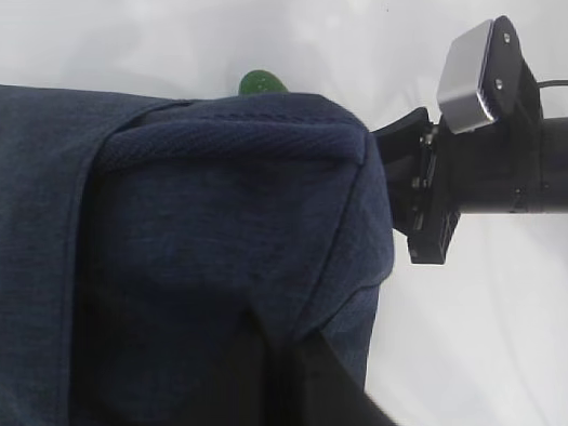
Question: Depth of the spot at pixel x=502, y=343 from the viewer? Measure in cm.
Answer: 42.7

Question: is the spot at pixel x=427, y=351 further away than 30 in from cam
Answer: nope

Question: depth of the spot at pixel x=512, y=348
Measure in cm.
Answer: 43.0

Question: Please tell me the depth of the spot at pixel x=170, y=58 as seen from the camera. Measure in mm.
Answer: 345

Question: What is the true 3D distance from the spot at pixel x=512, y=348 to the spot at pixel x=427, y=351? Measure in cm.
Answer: 8.3

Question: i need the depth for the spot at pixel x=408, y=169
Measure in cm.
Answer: 29.4

